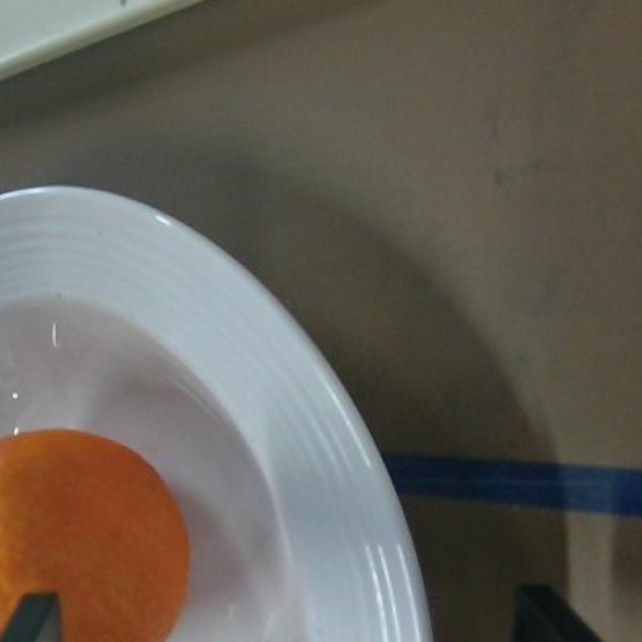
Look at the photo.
In image coordinates, the round plate at (59, 307) lies on the following side of the gripper: left.
To be in the horizontal centre of the wrist-camera image, the orange at (67, 514) would need to be nudged to the right.
In this shot, the vertical image direction of the orange at (67, 514) with respect to the round plate at (59, 307) is down.
